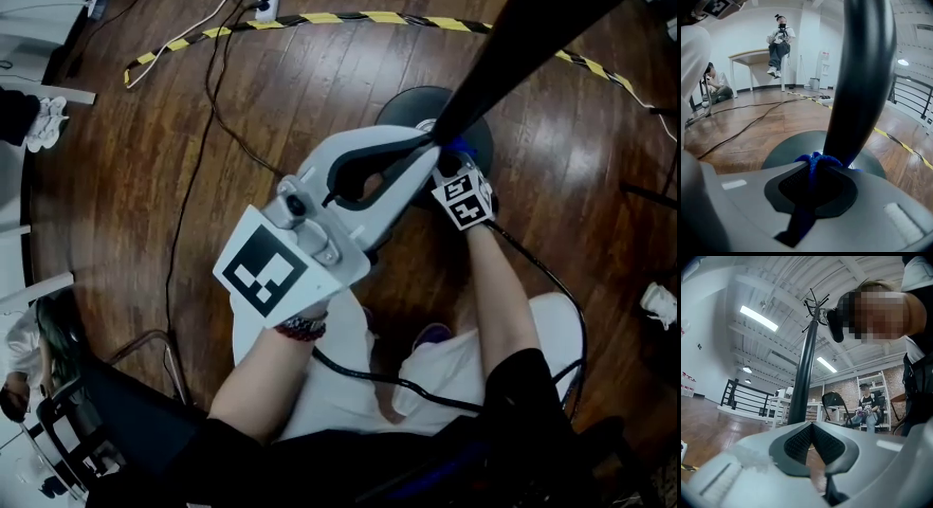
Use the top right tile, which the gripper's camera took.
Measured from the camera, the farther of the spot at (822, 97) and the spot at (791, 69) is the spot at (791, 69).
Ranking the spot at (747, 91) and the spot at (775, 121) by depth, the farther comes out as the spot at (747, 91).
The distance between the lens and the spot at (881, 122) is 386 mm.
The spot at (783, 153) has a depth from the camera of 180 mm.
The z-distance from the camera to the spot at (807, 56) is 1553 mm.
The actual distance between the spot at (747, 91) and the spot at (807, 56) is close to 1931 mm.
